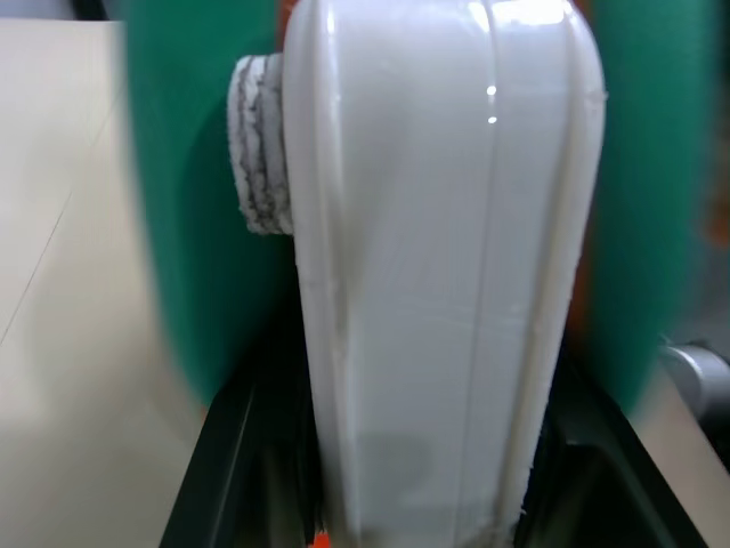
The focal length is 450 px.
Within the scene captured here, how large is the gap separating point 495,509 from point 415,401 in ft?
0.07

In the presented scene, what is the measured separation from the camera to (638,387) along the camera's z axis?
6.5 centimetres

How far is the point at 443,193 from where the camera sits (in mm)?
53

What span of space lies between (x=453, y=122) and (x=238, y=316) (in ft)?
0.13

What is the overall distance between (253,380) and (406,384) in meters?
0.02

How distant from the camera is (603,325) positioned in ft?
0.22

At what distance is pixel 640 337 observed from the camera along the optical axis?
0.06 m

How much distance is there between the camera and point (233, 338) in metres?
0.07

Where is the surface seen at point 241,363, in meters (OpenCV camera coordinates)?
(-0.018, 0.013, 0.065)

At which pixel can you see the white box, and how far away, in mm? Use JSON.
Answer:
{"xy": [444, 285], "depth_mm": 54}

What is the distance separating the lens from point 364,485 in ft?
0.20

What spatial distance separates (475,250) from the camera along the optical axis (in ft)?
0.18

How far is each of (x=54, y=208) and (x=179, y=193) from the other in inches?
12.32

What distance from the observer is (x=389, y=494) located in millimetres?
61

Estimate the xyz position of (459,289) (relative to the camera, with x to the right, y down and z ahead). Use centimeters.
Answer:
(1.1, 0.2, 5.4)
